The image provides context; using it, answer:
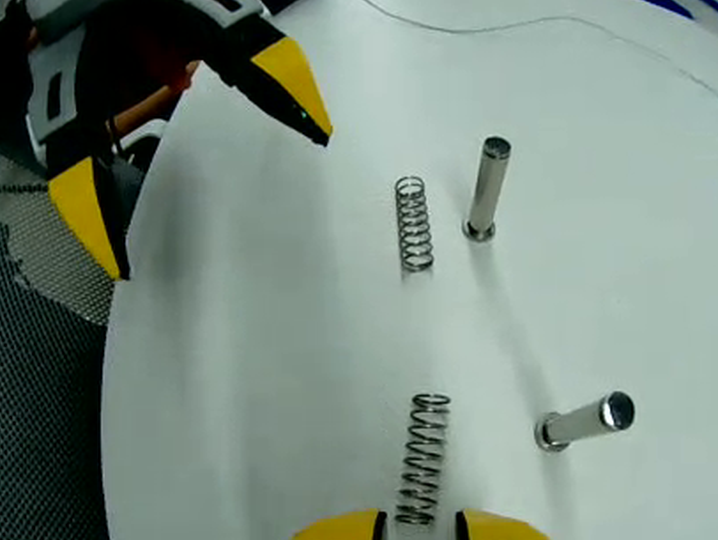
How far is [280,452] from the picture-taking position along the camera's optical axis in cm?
13.9

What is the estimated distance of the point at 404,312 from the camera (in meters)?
0.163

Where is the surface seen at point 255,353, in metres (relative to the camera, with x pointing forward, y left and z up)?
(0.164, 0.048, -0.036)

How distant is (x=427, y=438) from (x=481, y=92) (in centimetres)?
23.9

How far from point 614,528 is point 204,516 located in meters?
0.179

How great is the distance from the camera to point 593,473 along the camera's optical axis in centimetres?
11.3

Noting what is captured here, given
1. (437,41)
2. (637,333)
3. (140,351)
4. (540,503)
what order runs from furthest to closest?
(437,41) > (140,351) > (637,333) > (540,503)

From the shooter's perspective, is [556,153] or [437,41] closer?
[556,153]

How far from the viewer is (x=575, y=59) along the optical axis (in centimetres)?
27.9

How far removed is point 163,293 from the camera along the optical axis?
191 mm

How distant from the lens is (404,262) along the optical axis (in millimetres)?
175

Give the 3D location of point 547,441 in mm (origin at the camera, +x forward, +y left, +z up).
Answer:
(122, -74, -67)

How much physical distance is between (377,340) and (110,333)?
0.524ft

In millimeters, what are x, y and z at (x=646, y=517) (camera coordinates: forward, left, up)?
(96, -120, -102)

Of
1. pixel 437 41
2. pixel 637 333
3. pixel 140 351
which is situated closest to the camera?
pixel 637 333

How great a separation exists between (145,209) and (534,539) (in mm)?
277

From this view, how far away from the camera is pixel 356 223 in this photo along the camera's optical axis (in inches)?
7.59

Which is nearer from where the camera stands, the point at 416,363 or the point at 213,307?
the point at 416,363

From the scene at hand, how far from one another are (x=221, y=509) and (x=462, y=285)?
14.8 centimetres

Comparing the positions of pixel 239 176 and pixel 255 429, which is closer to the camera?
pixel 255 429

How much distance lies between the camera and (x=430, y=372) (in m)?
0.147

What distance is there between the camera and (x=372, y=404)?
0.144 m
